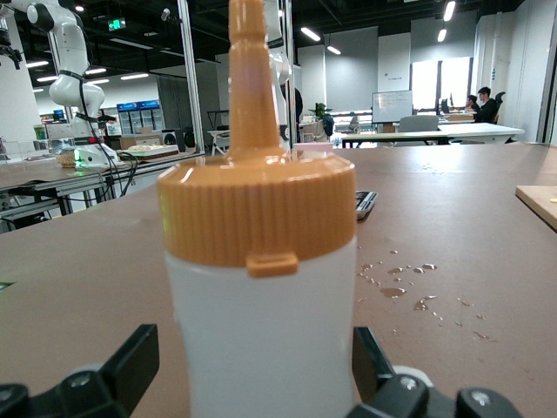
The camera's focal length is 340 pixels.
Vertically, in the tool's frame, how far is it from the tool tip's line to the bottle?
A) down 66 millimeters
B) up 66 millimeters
B) up 66 millimeters

